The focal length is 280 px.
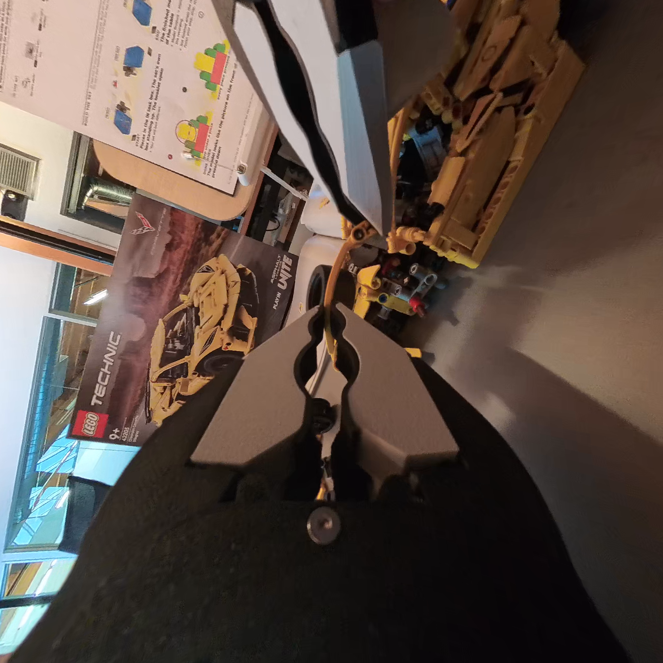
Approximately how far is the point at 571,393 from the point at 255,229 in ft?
5.962

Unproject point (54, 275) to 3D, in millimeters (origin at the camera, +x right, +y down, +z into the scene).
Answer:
(-3145, -640, 3153)

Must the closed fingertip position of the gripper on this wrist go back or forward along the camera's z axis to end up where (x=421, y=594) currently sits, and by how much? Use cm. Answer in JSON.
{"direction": "back", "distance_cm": 11.1}

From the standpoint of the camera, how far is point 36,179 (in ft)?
9.315

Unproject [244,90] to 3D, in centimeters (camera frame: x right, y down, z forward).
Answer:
(-11.6, -32.0, 37.0)

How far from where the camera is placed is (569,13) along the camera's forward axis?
5.74 inches

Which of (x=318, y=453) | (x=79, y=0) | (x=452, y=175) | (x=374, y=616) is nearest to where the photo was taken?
(x=374, y=616)

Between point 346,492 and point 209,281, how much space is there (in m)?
0.380

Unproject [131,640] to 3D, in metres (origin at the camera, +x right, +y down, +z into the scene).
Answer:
(-0.027, 0.042, 0.038)

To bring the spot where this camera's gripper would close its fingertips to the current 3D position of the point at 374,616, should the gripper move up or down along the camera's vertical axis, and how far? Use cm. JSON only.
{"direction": "down", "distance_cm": 5.5}

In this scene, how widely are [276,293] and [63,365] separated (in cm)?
499.3

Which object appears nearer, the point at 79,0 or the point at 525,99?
the point at 525,99

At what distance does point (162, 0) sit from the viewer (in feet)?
1.167

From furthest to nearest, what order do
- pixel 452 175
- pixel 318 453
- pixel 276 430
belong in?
pixel 318 453 → pixel 452 175 → pixel 276 430

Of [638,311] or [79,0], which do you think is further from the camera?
[79,0]

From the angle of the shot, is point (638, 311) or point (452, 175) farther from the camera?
point (452, 175)

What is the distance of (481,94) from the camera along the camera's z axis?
5.61 inches

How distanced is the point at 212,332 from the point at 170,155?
0.263m

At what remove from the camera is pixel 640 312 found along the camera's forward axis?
9.3 centimetres

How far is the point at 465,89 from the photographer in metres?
0.132

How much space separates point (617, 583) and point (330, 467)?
171 millimetres

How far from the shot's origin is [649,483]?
3.22 inches

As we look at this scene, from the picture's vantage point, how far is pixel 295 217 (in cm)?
358.9

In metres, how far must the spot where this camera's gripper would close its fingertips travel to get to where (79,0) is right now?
0.574

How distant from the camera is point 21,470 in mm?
3698

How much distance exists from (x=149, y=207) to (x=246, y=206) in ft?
0.466

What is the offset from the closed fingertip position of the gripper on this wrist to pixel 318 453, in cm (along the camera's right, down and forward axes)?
(-1.2, 12.5, 10.0)
